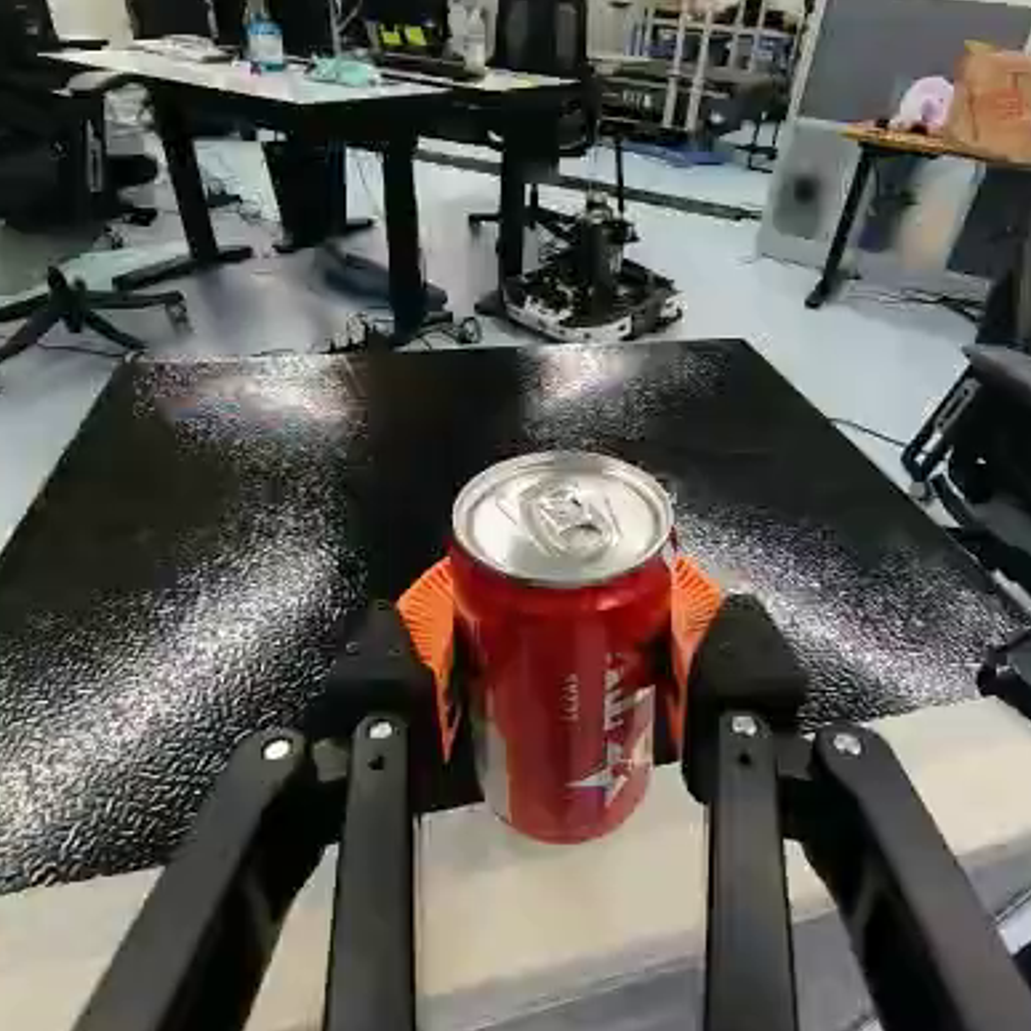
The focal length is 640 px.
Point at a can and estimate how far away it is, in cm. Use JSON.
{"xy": [566, 534], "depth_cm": 15.5}
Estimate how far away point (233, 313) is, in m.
2.34
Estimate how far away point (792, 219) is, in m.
3.19
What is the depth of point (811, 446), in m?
0.41
